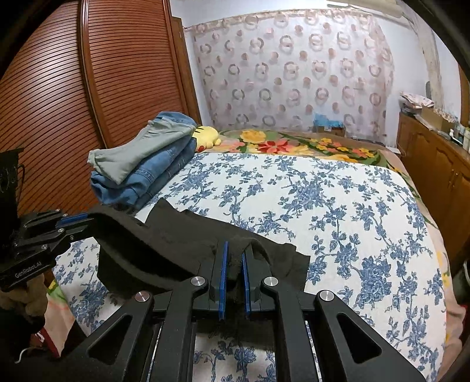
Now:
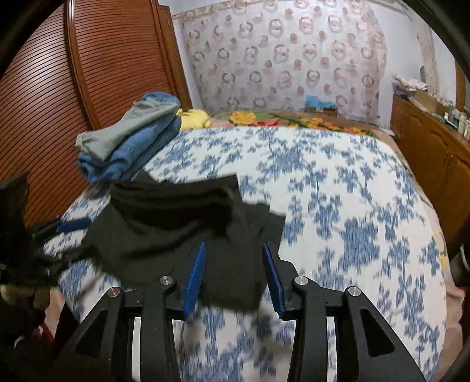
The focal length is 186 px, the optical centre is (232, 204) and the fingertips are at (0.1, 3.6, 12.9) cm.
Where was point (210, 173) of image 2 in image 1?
[232, 206]
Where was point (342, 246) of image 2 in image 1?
[359, 284]
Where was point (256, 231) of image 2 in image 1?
[283, 272]
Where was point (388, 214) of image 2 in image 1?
[400, 250]
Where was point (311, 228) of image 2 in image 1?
[332, 267]
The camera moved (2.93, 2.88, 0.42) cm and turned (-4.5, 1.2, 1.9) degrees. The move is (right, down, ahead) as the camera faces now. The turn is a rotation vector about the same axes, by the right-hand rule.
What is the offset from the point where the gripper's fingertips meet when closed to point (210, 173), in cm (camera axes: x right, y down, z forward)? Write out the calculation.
Same point in image 1: (232, 206)
Lens distortion: small
With the camera's turn undone = (232, 206) rotated by (4.5, -1.2, -1.9) degrees = (228, 191)
Disparity in x = 228 - 210 = 18 px
Pixels from centre = 228 - 232 = -4 px
Depth = (focal length * move right - pixels from centre * move ahead) / disparity = (186 * 2.93 - (-4) * 0.42) / 18 = (544.98 - (-1.68)) / 18 = 546.66 / 18 = 30.4 cm
Right of the camera = (x - centre x) * depth / focal length = (210 - 232) * 30.4 / 186 = -3.6 cm
Down from the camera = (y - centre y) * depth / focal length = (173 - 204) * 30.4 / 186 = -5.1 cm
From the fingertips = (right, down, depth) - fingertips = (-3.6, -5.1, 30.4) - (0.1, 3.6, 12.9) = (-3.7, -8.7, 17.5) cm
Between the fingers? no
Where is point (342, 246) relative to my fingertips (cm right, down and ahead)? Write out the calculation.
Same point in image 1: (359, 284)
Lens distortion: too large to triangulate
Depth: about 16.1 cm
Right of the camera: about 11.2 cm
Down from the camera: about 4.3 cm
From the fingertips = (right, down, depth) - fingertips = (11.2, 4.3, 16.1) - (0.1, 3.6, 12.9) = (11.1, 0.7, 3.2) cm
Between the fingers? no
